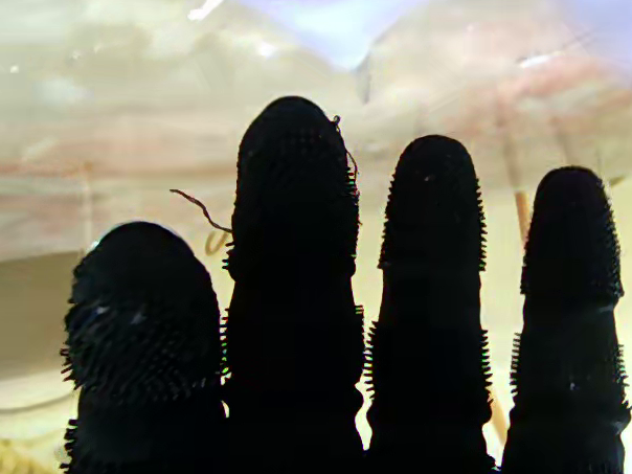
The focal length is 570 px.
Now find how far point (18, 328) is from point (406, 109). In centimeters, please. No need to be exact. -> 37 cm
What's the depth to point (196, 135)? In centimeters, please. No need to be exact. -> 24 cm
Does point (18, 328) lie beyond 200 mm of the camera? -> yep
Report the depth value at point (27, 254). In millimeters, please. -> 414 mm
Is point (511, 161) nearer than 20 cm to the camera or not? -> nope
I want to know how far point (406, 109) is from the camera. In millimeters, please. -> 238 mm
